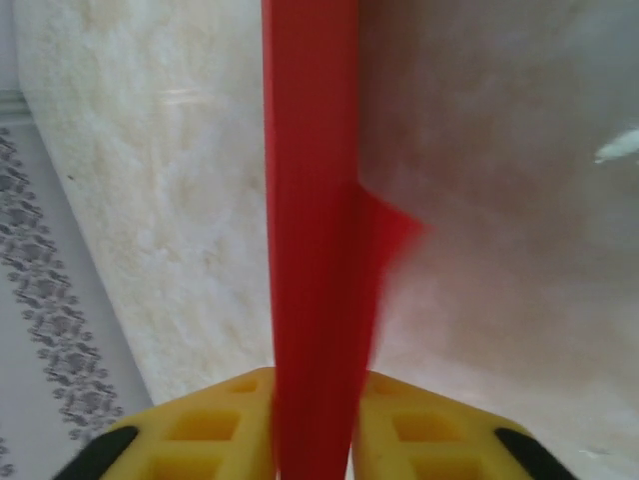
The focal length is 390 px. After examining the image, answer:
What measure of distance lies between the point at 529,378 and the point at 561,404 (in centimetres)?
1.1

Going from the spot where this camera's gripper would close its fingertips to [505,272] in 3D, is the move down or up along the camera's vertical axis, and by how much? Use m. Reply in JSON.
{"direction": "up", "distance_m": 0.025}

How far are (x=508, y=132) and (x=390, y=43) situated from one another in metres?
0.050

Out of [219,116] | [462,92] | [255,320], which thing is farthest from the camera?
[255,320]

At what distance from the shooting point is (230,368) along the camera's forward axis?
0.320 metres

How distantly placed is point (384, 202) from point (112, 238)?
0.424 metres

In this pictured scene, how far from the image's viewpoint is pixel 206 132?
0.238 meters

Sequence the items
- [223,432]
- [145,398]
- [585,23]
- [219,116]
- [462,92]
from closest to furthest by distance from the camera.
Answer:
[223,432]
[585,23]
[462,92]
[219,116]
[145,398]

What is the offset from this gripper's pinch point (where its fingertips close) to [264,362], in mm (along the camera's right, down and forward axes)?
(-35, 48, 178)

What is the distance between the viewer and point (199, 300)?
32.5 cm

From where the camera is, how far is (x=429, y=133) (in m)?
0.130

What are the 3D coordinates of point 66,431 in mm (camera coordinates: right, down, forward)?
(-330, 251, 519)

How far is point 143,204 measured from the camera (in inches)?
14.05

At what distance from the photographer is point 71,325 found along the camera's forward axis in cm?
57.5

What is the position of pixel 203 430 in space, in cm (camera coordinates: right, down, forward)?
(-2.0, 3.4, 7.1)

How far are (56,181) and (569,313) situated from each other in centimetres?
74.9

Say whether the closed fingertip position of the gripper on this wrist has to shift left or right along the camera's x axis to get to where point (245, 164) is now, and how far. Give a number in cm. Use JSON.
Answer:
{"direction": "left", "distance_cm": 3.8}

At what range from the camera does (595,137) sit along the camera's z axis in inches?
3.84

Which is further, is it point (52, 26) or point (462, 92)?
point (52, 26)

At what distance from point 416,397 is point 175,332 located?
1.207ft

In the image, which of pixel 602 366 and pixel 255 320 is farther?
pixel 255 320

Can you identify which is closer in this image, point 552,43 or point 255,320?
point 552,43

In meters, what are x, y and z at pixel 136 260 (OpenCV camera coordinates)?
(-0.192, 0.019, 0.426)

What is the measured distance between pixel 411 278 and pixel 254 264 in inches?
4.50

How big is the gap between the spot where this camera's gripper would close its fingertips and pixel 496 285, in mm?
72

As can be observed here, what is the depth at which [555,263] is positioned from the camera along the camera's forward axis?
0.372 feet

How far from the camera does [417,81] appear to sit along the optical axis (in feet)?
0.419
